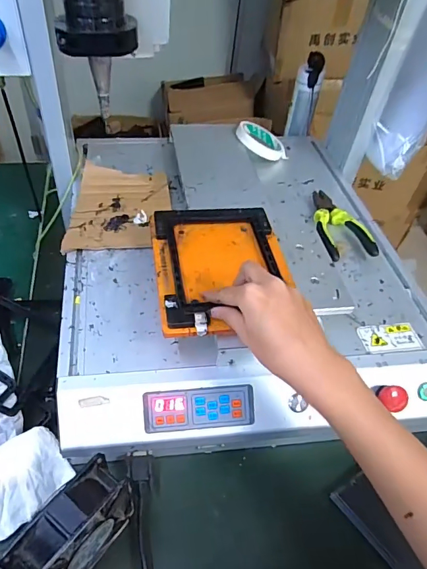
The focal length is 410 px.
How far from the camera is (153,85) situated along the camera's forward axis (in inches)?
82.46

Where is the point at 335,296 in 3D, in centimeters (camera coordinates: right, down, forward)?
(13.6, 1.7, 47.5)

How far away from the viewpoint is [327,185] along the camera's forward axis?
2.399 feet

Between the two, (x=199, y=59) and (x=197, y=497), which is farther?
(x=199, y=59)

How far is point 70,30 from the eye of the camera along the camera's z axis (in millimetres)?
421

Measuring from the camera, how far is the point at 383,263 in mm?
590

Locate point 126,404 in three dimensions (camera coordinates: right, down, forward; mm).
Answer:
(-91, 126, 405)

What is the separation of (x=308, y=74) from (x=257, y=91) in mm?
1405

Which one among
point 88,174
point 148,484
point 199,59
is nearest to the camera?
point 148,484

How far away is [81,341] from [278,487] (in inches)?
11.33

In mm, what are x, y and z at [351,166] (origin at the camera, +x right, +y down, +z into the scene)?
(231, -195, 750)

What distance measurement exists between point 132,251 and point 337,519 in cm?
41.4

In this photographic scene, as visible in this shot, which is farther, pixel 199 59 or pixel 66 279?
pixel 199 59

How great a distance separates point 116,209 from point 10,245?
263 millimetres

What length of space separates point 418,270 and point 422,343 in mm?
1607

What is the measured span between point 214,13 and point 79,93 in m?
0.69

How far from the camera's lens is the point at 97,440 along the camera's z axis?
15.80 inches

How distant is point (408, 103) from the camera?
0.67 metres

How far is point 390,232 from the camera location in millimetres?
1840

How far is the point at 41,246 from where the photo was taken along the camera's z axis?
0.71 m

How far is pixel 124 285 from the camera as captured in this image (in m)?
0.51

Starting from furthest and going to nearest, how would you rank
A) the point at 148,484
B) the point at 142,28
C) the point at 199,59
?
1. the point at 199,59
2. the point at 142,28
3. the point at 148,484
